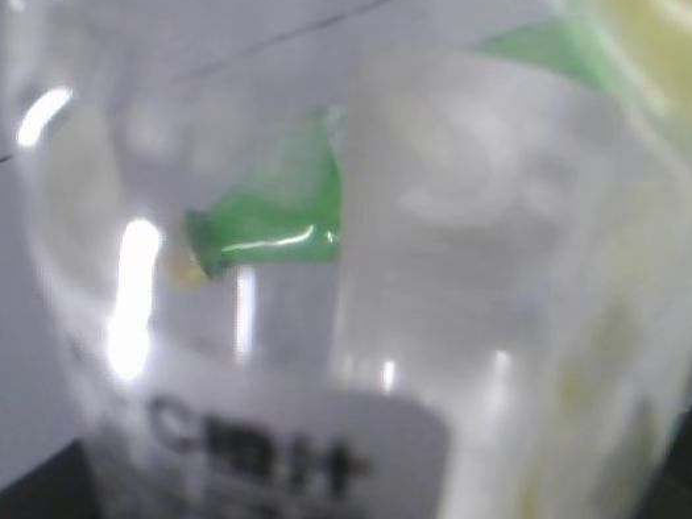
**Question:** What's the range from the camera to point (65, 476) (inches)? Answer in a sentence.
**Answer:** The depth at point (65, 476) is 3.1 in.

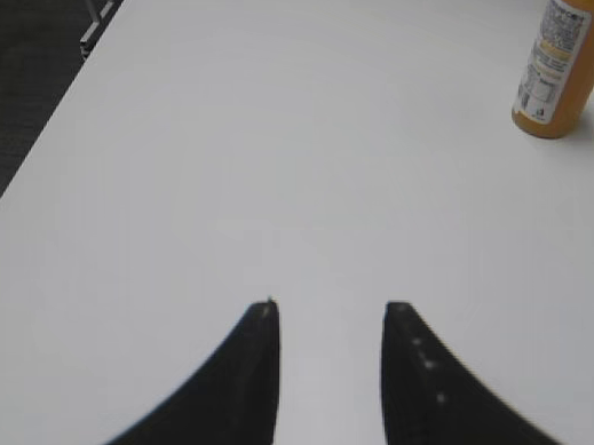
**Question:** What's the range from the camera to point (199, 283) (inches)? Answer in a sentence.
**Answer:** The depth at point (199, 283) is 15.9 in.

